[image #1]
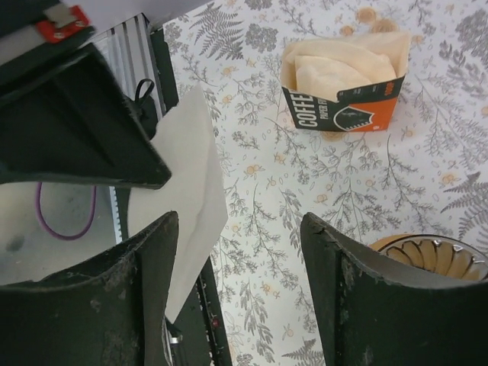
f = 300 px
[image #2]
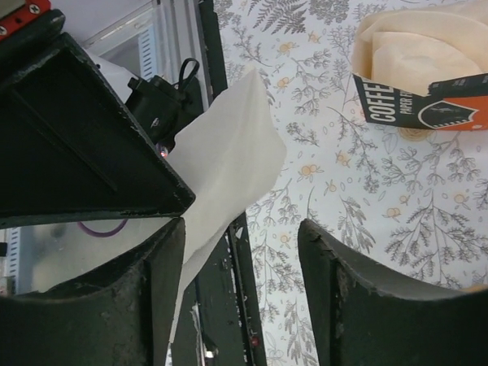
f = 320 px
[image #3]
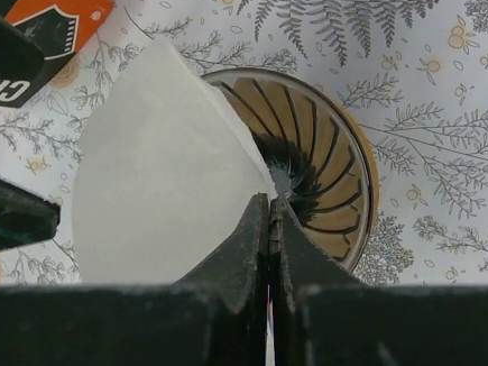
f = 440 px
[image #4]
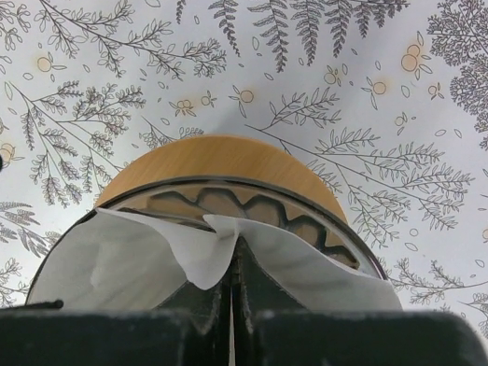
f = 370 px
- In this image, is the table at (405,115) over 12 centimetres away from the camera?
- yep
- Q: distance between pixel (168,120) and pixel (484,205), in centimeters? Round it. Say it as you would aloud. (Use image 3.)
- twenty-five centimetres
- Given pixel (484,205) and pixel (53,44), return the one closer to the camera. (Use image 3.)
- pixel (484,205)
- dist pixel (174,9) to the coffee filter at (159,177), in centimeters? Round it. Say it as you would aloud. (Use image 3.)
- twenty-five centimetres
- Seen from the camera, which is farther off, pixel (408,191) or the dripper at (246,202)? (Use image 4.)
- pixel (408,191)
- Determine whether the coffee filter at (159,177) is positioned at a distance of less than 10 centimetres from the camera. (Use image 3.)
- nope
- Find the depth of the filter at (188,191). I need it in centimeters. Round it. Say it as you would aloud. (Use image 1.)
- nineteen centimetres
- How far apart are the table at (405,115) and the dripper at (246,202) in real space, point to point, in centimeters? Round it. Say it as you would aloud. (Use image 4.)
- sixteen centimetres
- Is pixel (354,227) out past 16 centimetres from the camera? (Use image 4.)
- yep
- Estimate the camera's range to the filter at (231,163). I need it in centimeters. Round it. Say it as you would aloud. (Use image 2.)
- fifteen centimetres
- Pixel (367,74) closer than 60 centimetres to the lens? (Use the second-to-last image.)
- yep
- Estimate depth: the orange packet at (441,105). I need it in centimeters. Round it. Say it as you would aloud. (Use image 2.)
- thirty centimetres
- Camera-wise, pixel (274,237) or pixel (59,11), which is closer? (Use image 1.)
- pixel (59,11)
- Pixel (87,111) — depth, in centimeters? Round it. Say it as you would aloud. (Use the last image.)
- twenty-five centimetres
